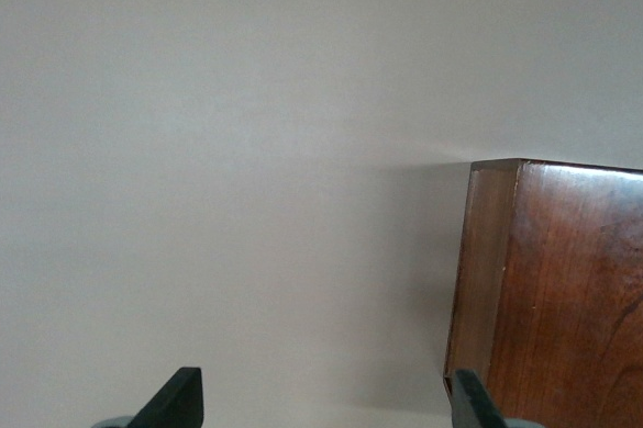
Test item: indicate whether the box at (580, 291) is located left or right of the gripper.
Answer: Right.
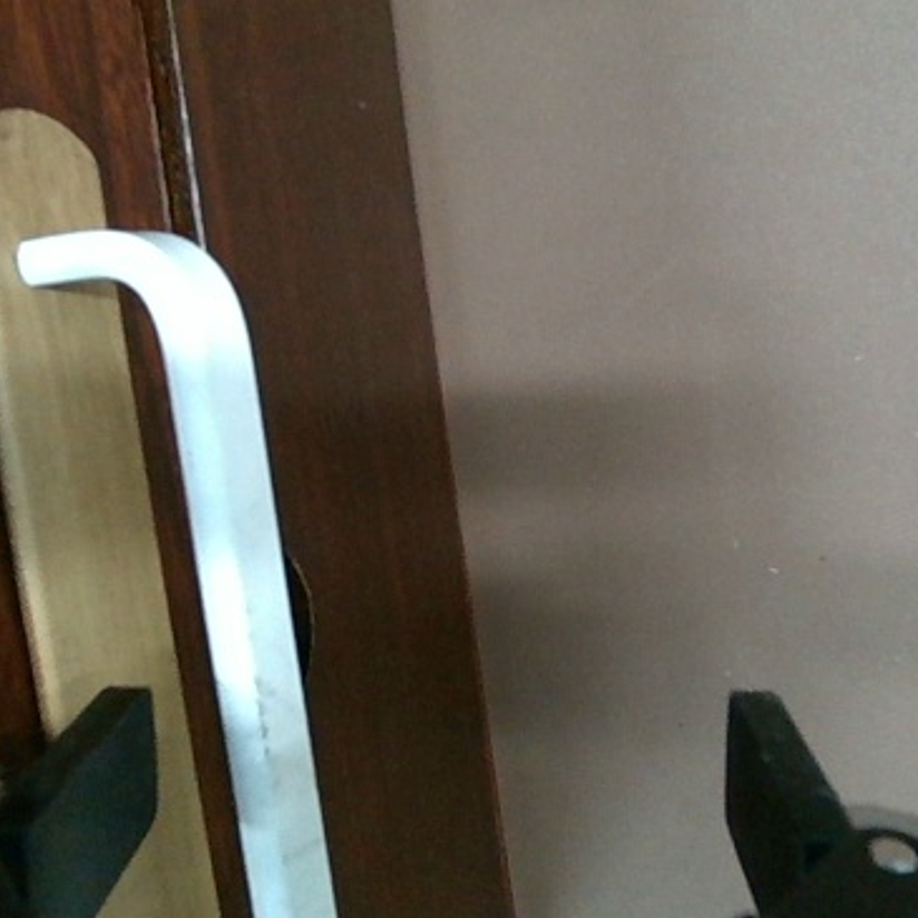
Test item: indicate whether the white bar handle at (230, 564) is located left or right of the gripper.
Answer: Left.
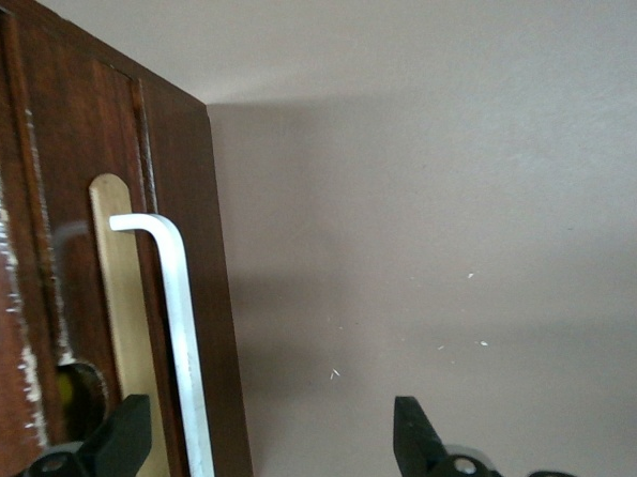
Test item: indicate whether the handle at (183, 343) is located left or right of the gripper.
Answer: Left.
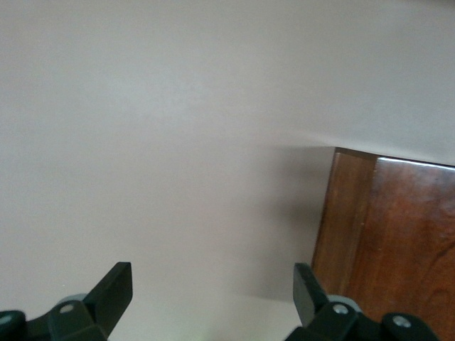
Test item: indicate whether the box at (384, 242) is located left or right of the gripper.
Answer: Right.
